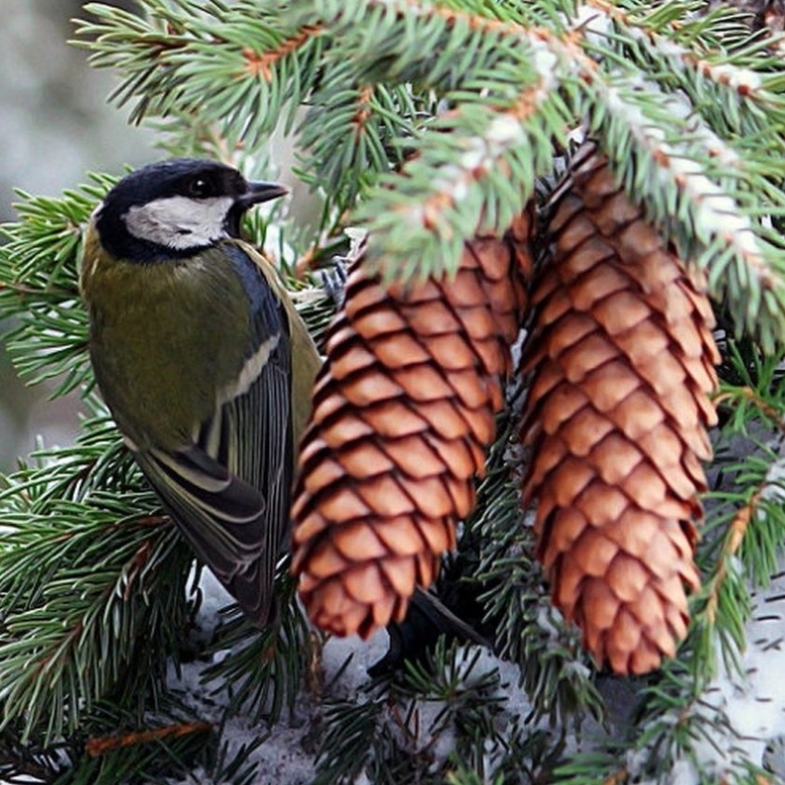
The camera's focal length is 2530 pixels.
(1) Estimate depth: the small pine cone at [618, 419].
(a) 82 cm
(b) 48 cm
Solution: b
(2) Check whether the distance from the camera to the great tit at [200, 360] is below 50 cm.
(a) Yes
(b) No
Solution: b
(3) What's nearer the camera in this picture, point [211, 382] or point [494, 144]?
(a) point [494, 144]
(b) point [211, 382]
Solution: a
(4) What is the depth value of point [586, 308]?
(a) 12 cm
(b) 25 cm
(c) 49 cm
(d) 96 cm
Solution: c
